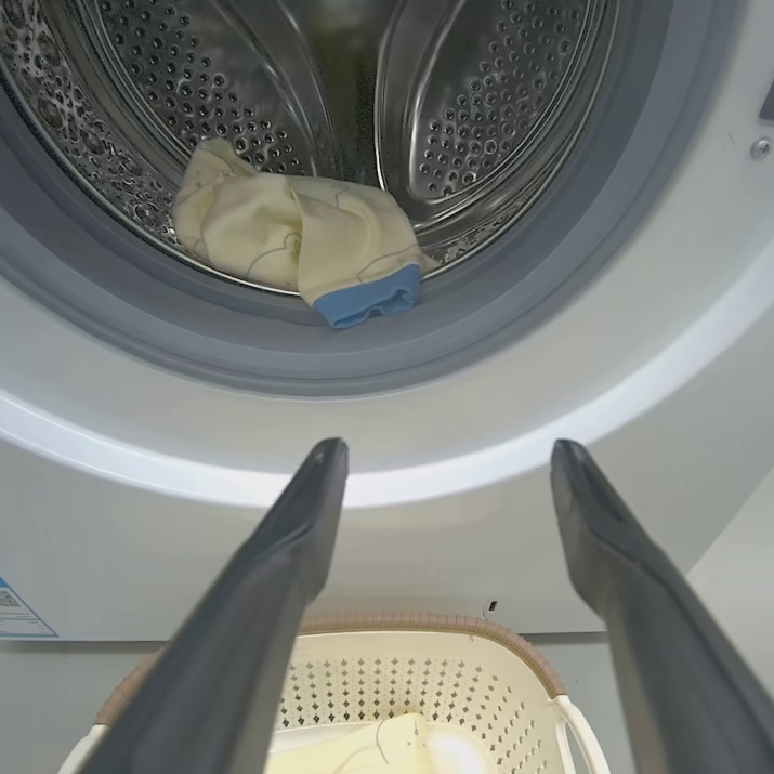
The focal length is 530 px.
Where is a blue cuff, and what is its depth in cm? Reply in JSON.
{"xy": [384, 296], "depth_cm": 31.5}
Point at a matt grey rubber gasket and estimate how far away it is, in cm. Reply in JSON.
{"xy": [239, 337], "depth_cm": 27.3}
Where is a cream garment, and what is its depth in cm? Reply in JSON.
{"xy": [312, 236], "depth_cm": 32.9}
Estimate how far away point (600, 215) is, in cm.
23.3
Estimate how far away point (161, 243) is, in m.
0.31
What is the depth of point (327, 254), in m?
0.33
